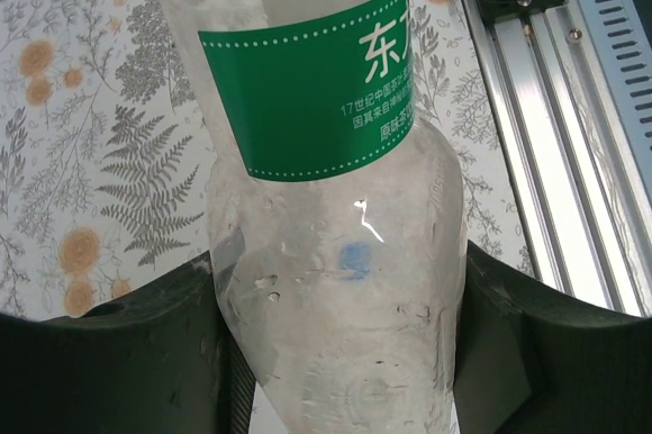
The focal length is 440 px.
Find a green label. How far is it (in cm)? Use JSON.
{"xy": [315, 92], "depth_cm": 7.1}
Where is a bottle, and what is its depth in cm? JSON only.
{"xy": [335, 223], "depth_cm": 8.5}
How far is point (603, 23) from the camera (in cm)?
35.8
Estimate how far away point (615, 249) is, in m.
0.314
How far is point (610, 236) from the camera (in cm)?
31.7
